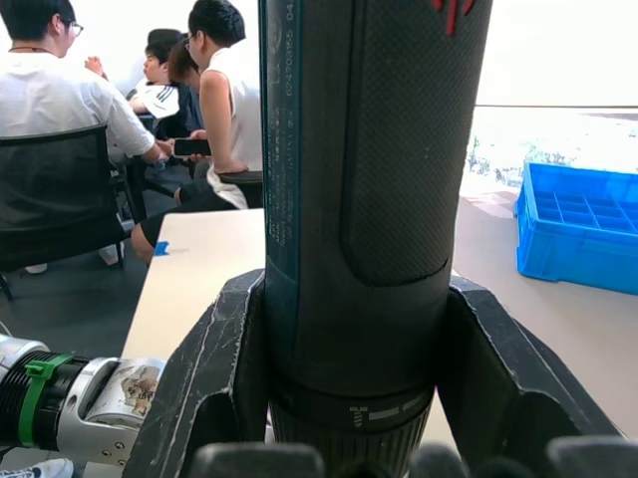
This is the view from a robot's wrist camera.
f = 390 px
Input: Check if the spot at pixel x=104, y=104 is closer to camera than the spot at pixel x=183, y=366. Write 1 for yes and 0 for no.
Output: 0
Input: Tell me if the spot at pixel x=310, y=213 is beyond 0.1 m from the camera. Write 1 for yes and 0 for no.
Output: 0
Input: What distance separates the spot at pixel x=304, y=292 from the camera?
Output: 0.065 m
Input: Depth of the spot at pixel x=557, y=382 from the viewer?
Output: 0.057 m
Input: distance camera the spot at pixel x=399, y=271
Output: 0.063 m
